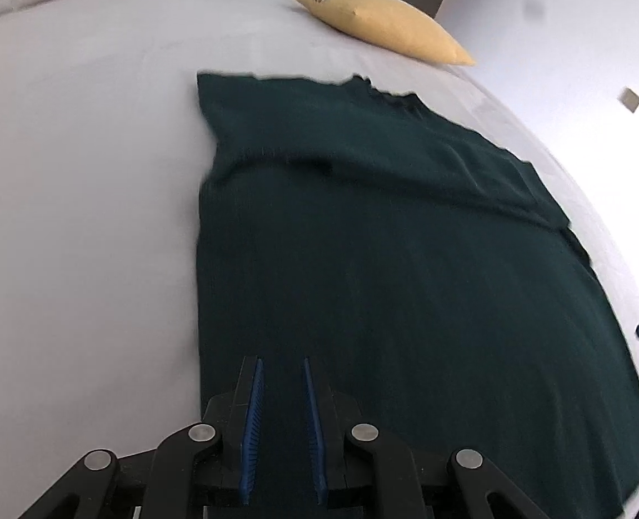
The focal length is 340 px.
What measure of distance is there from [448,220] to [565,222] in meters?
0.230

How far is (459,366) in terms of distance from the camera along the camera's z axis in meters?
0.196

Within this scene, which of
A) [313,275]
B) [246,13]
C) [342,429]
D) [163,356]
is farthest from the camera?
[246,13]

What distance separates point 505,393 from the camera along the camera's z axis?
0.643ft

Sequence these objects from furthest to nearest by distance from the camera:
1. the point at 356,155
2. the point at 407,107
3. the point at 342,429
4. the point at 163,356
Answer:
the point at 407,107 > the point at 356,155 > the point at 163,356 > the point at 342,429

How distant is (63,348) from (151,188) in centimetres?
12.2

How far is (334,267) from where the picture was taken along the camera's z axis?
8.23 inches

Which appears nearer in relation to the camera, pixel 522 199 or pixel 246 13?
pixel 522 199

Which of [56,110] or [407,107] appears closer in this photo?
[56,110]

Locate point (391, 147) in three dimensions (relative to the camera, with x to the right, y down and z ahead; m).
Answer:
(0.073, -0.112, 0.326)

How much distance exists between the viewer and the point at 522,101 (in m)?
1.520

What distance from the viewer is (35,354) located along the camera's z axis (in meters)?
0.112

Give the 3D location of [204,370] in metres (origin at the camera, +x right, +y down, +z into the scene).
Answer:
(-0.052, 0.050, 0.143)

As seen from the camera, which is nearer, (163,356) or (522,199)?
(163,356)

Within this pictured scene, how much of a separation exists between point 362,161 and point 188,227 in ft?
0.526

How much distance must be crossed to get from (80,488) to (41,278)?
0.136 metres

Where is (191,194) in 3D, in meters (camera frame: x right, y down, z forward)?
(-0.083, -0.044, 0.214)

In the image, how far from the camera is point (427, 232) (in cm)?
27.4

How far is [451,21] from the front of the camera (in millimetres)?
1816

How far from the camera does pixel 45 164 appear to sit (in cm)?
18.2

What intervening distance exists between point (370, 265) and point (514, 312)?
0.142m

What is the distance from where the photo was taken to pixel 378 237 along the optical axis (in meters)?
0.245

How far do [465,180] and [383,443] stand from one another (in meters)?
0.327
